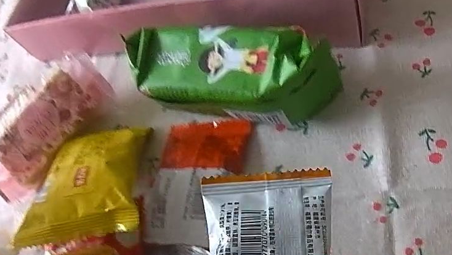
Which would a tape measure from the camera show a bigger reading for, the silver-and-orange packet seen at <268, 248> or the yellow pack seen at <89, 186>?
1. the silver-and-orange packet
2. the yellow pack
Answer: 2. the yellow pack
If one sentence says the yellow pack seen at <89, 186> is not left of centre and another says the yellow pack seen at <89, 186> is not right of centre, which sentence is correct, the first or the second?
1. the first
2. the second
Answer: 2. the second
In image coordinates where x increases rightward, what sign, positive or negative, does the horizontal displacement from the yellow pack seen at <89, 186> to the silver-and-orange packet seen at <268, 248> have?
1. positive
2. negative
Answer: 1. positive
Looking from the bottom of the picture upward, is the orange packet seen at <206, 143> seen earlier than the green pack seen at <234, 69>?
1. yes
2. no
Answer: 1. yes
